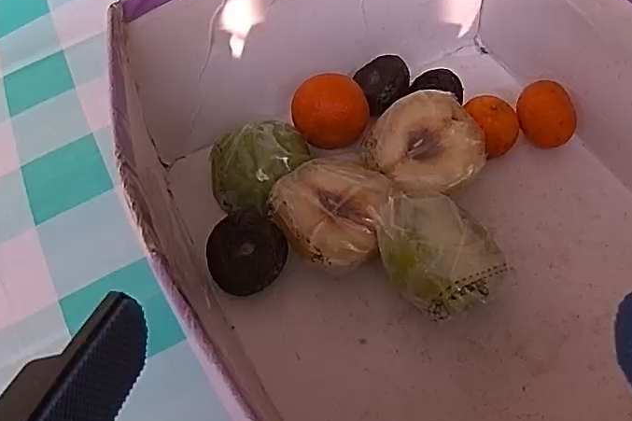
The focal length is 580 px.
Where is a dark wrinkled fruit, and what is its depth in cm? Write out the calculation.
Position in the image: (246, 245)
Endpoints: (216, 224), (272, 280)
Apparent size = √((272 - 216)² + (280 - 224)²) = 79 px
Real size ≈ 3.9 cm
Distance from the camera = focal length × real size / apparent size = 580 × 3.9 / 79 = 28.6 cm
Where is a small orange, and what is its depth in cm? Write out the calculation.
Position in the image: (548, 115)
Endpoints: (531, 83), (561, 145)
Apparent size = √((561 - 531)² + (145 - 83)²) = 69 px
Real size ≈ 4.1 cm
Distance from the camera = focal length × real size / apparent size = 580 × 4.1 / 69 = 34.5 cm
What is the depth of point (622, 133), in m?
0.318
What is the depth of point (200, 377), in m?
0.242
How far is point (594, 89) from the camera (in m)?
0.329
